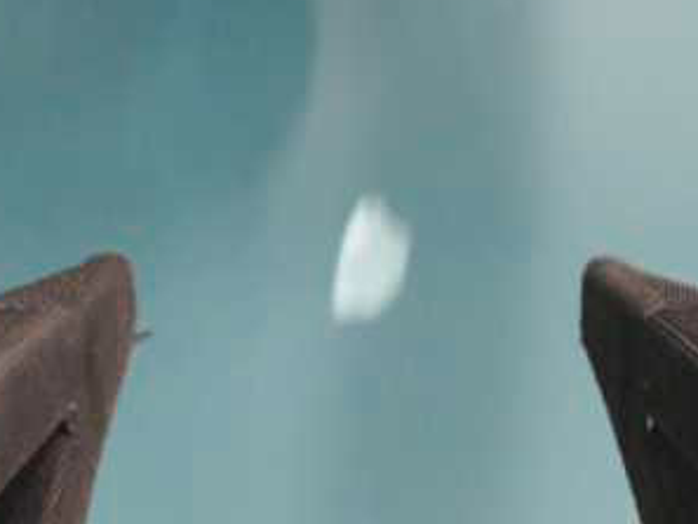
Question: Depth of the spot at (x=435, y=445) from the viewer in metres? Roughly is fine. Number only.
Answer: 0.26

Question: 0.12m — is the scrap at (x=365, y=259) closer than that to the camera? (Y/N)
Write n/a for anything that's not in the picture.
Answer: N

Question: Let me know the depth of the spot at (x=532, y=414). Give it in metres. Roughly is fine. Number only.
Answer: 0.26

